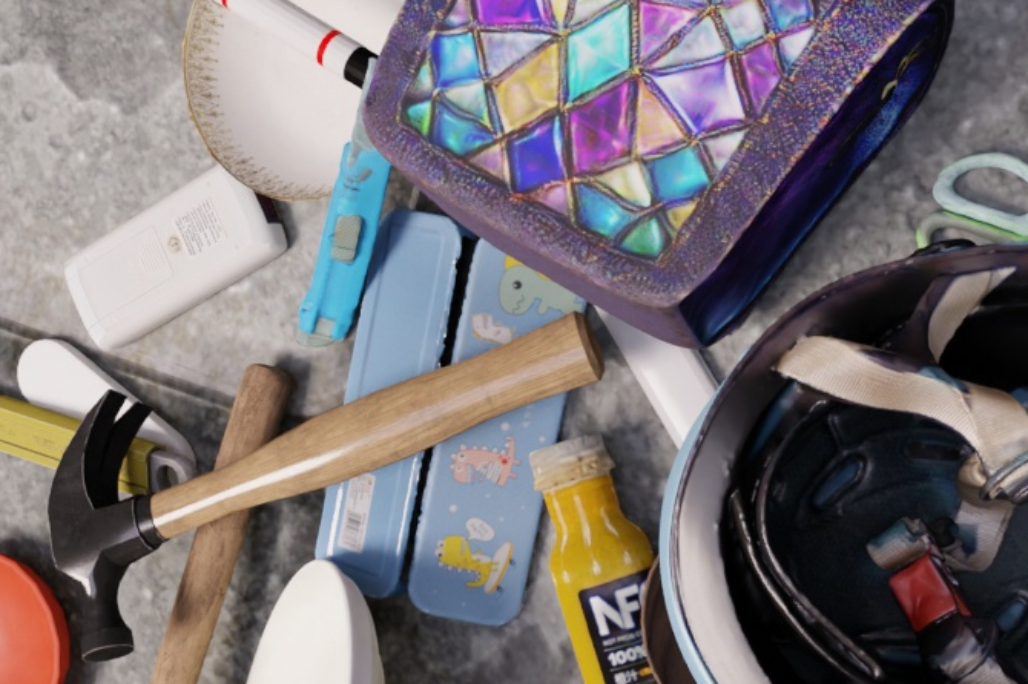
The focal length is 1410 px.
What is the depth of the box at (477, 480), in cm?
73.5
